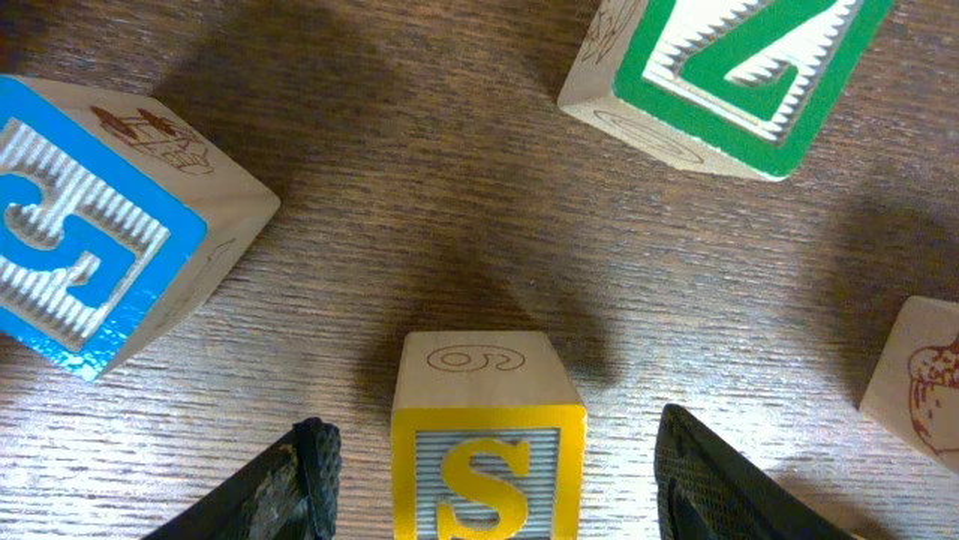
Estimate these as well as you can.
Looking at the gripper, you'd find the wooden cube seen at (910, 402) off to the right in this shot.
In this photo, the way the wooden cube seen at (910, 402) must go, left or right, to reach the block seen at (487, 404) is left.
